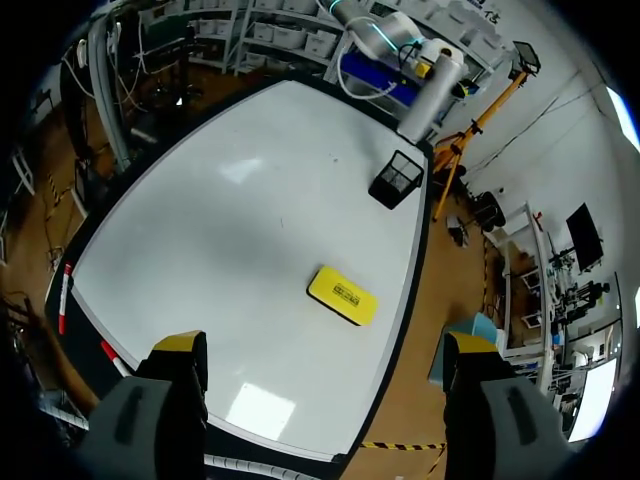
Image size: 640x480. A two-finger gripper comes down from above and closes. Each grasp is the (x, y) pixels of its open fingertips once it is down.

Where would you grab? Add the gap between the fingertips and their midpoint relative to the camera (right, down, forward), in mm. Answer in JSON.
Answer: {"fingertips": [[384, 163], [416, 190]], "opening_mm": 90, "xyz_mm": [160, -144, 412]}

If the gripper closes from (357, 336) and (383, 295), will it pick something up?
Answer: No

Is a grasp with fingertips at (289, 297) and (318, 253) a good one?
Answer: No

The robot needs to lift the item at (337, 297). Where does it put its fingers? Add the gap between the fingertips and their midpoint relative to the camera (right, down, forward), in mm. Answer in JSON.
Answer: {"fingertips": [[333, 325], [357, 279]], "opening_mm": 90, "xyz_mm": [33, 92, 330]}

